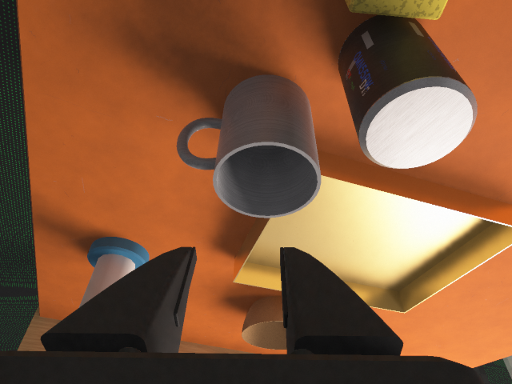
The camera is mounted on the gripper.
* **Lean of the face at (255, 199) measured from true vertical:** 0 deg
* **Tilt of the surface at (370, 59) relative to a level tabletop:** 90 deg
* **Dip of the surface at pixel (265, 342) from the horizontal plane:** 82 deg
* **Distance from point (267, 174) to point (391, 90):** 164 millimetres
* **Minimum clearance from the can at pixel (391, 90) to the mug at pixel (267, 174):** 36 millimetres
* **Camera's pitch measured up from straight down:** 47 deg
